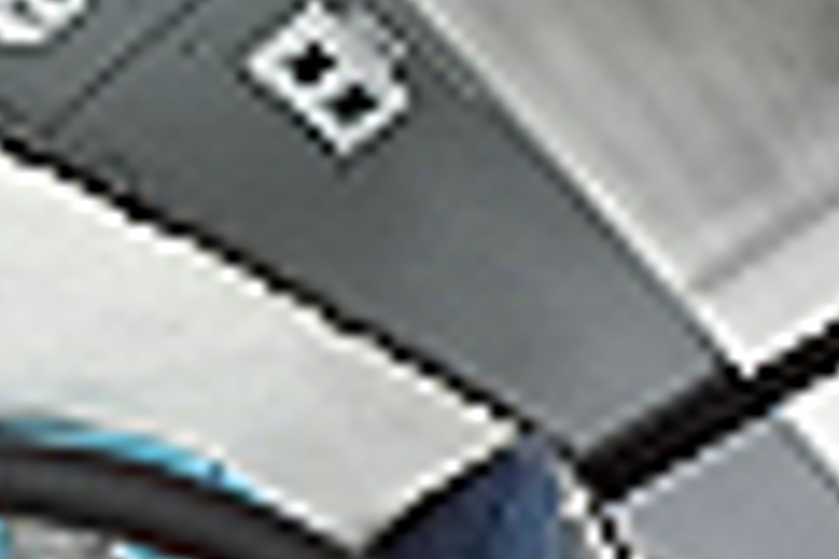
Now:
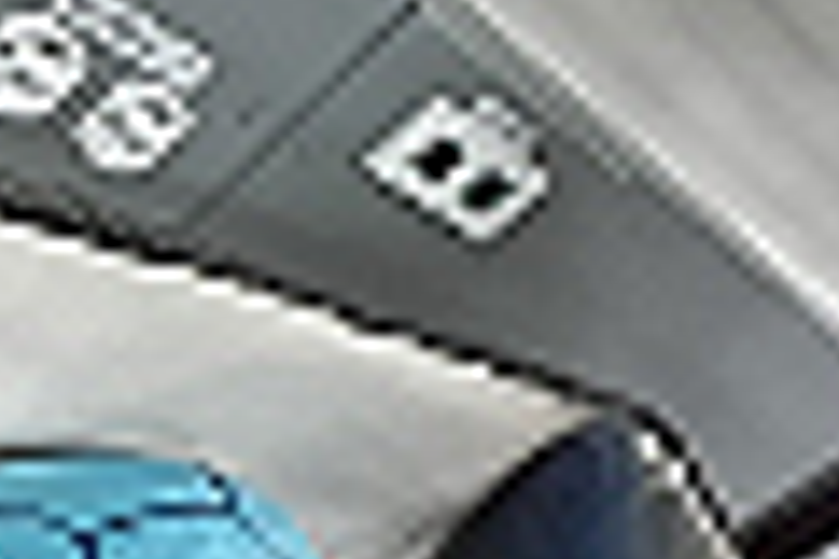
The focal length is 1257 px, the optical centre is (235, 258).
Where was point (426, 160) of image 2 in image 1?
[299, 64]
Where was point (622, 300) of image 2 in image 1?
[470, 226]
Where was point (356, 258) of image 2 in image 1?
[229, 156]
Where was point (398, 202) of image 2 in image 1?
[271, 104]
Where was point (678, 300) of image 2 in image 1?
[520, 232]
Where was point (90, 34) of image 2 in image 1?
out of view
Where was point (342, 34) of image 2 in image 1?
out of view
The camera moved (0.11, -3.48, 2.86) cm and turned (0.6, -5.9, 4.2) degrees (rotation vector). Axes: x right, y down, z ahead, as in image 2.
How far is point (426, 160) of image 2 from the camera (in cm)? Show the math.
Same point in image 1: (299, 64)
Lens distortion: small
With the camera's turn undone = (299, 64) rotated by (-0.6, 5.9, -4.2) degrees = (415, 67)
Disparity in y = 67 - 160 = -93 px
Pixels from centre = 67 - 258 = -191 px
Depth = (focal length * move down - pixels from centre * move ahead) / disparity = (1257 * (-3.48) - (-191) * 2.86) / (-93) = (-4374.36 - (-546.26)) / (-93) = -3828.1 / (-93) = 41.2 cm
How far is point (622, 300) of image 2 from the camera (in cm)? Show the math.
Same point in image 1: (470, 226)
Lens distortion: small
With the camera's turn undone = (470, 226) rotated by (-0.6, 5.9, -4.2) degrees = (604, 216)
Disparity in y = 216 - 300 = -84 px
Pixels from centre = 216 - 258 = -42 px
Depth = (focal length * move down - pixels from centre * move ahead) / disparity = (1257 * (-3.48) - (-42) * 2.86) / (-84) = (-4374.36 - (-120.12)) / (-84) = -4254.24 / (-84) = 50.6 cm
